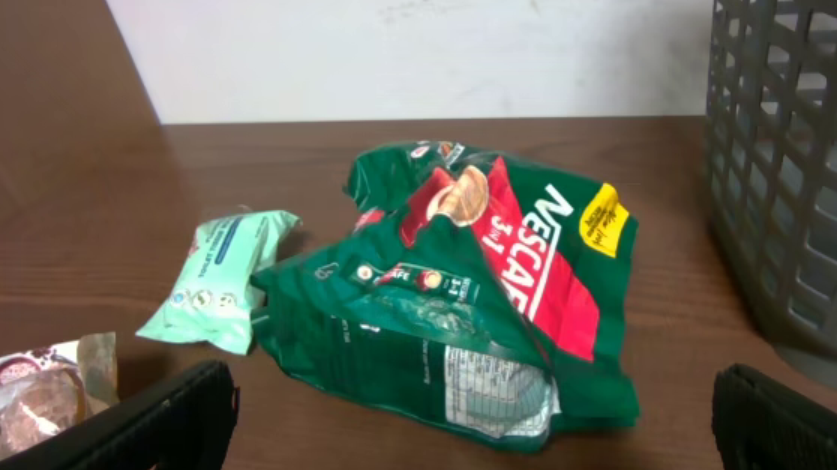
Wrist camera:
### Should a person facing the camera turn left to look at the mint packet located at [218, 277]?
No.

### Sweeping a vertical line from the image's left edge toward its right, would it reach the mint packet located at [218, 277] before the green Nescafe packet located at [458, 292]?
Yes.

